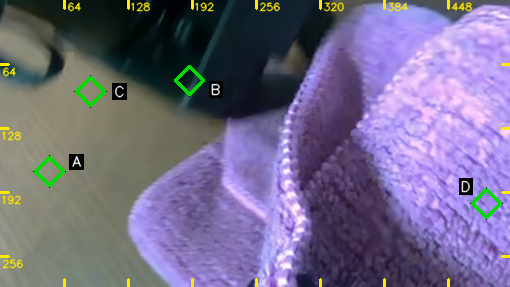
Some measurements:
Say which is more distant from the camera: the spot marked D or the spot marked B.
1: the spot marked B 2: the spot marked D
2
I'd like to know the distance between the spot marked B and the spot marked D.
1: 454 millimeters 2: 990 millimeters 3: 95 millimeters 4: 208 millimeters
3
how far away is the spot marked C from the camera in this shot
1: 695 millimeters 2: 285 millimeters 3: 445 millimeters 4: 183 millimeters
2
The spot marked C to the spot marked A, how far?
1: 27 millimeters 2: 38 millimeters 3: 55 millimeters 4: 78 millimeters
3
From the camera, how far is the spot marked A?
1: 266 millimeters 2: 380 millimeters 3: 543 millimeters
1
